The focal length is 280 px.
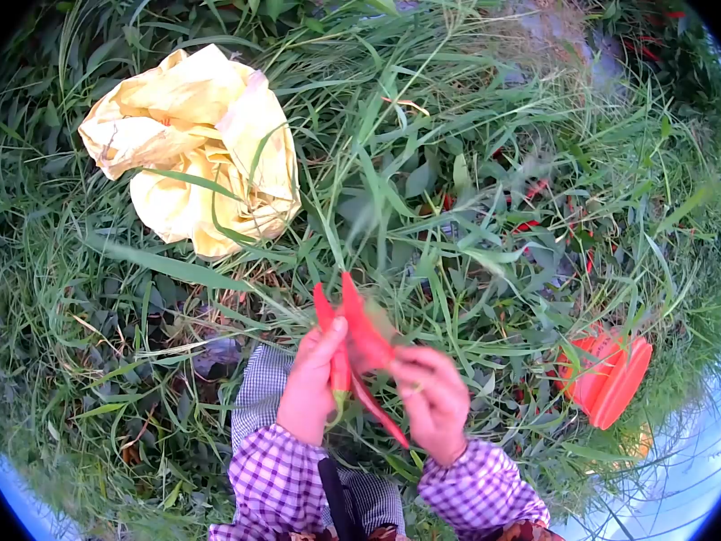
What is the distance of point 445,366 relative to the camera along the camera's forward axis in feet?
0.825

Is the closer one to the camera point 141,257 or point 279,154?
point 141,257

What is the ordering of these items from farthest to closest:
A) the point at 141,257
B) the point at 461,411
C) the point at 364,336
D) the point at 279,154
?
the point at 279,154
the point at 364,336
the point at 461,411
the point at 141,257

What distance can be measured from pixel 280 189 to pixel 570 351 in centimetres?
51.7

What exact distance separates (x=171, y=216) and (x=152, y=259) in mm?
212

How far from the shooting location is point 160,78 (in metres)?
0.174

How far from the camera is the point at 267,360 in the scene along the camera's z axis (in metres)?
0.439

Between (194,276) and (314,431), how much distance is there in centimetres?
19.9

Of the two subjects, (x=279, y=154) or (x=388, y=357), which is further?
(x=279, y=154)

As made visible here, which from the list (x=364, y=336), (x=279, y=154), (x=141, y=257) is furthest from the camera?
(x=279, y=154)

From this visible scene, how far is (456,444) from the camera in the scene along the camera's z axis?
0.789 ft

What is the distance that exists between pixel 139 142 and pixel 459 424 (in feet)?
1.465

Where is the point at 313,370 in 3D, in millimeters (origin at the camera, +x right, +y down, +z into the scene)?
(-49, 104, 272)

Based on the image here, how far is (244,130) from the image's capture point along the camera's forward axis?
0.249 m

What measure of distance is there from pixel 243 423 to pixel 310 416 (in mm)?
182

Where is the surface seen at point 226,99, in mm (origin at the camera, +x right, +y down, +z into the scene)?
(-146, -185, 231)

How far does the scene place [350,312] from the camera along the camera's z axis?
0.310 meters

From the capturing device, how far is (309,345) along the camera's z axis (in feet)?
0.967

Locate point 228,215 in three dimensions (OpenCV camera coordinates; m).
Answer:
(-0.178, -0.073, 0.336)

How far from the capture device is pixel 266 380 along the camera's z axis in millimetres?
416

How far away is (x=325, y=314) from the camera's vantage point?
1.040 feet

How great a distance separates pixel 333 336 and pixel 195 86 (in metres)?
0.309
